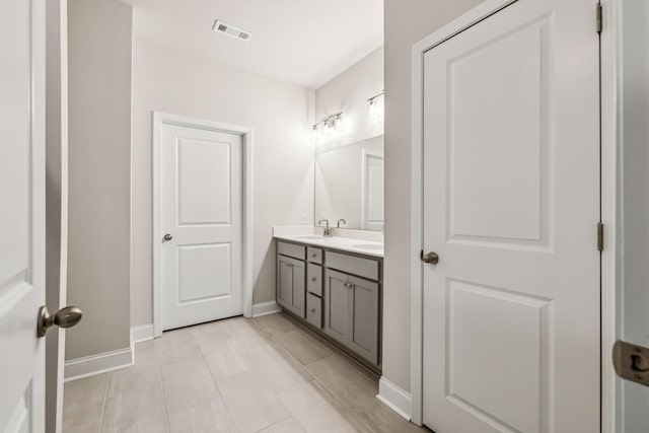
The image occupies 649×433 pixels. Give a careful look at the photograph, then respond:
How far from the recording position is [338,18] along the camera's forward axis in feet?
7.82

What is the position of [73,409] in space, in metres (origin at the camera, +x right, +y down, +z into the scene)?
(-1.46, 1.12, 1.71)

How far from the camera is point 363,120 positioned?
295 cm

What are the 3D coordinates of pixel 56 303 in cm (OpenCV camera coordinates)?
(-72, 23, 79)

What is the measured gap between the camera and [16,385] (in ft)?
1.50

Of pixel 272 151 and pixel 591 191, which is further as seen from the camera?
pixel 272 151

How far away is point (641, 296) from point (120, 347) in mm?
2786

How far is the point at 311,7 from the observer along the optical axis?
2.26 meters

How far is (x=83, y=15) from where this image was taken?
2074 millimetres

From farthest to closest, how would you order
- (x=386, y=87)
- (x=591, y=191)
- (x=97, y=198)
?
(x=97, y=198), (x=386, y=87), (x=591, y=191)

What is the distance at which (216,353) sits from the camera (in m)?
2.39

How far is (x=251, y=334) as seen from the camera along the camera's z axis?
276 centimetres

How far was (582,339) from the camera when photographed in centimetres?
100

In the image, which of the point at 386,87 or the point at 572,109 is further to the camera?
the point at 386,87

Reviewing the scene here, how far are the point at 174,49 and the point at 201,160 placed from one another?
1061mm

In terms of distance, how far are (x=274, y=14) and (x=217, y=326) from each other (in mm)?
2865

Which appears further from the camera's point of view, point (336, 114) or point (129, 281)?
point (336, 114)

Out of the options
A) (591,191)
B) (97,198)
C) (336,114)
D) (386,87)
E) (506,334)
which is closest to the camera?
(591,191)

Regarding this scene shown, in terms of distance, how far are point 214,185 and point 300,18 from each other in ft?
5.71

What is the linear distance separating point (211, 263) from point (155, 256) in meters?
0.54

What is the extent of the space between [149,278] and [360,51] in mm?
2918

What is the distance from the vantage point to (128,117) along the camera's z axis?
2199 millimetres

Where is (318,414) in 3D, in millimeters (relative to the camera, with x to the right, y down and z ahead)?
(-32, 1118, 1665)
